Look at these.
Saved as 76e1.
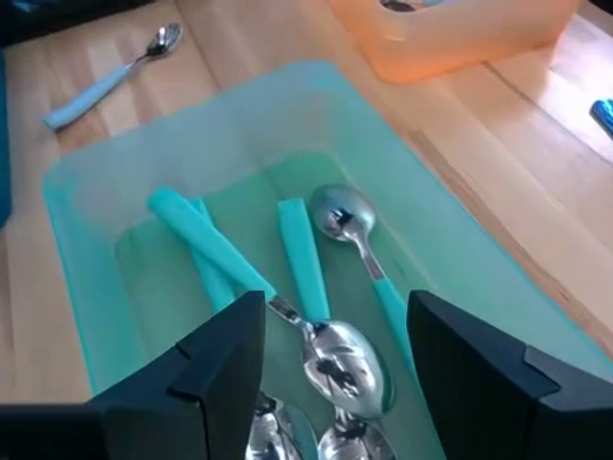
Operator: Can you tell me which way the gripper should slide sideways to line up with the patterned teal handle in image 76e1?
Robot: right
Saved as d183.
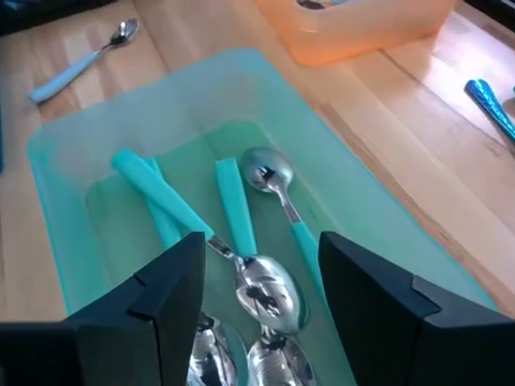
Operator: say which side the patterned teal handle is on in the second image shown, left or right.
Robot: right
